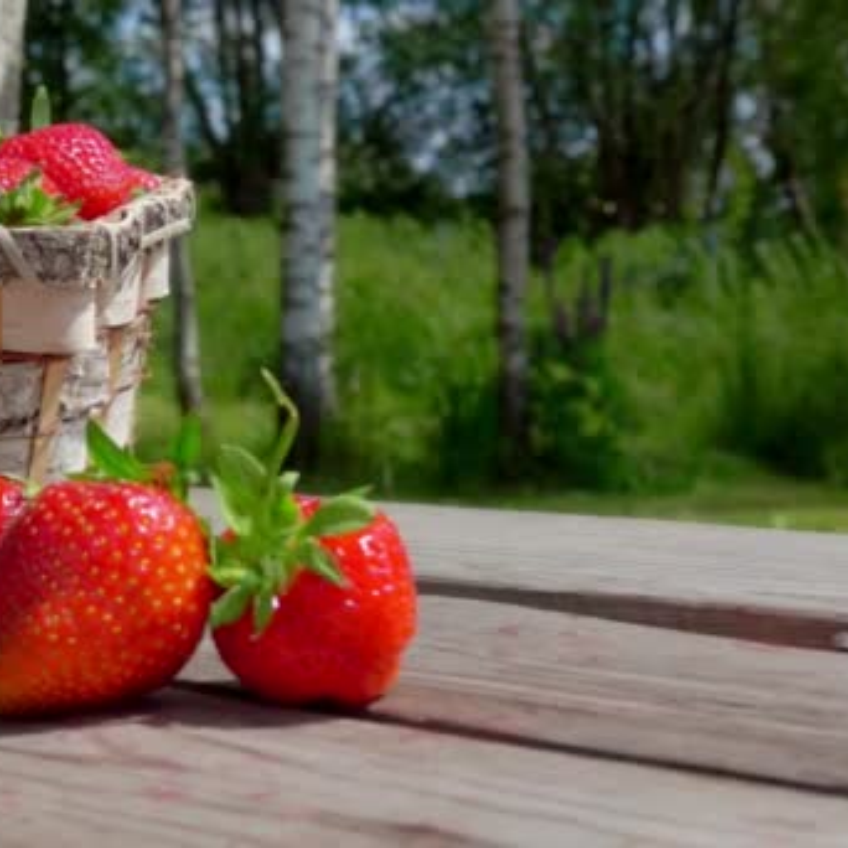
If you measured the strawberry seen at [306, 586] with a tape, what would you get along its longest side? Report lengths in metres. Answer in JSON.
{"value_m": 0.06}

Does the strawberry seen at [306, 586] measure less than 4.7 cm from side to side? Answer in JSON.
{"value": true}

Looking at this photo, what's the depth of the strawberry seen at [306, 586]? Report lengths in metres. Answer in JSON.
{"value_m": 0.50}

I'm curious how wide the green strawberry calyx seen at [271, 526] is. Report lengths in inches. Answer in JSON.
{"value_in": 1}

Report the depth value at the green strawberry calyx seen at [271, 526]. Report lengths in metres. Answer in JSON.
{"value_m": 0.50}

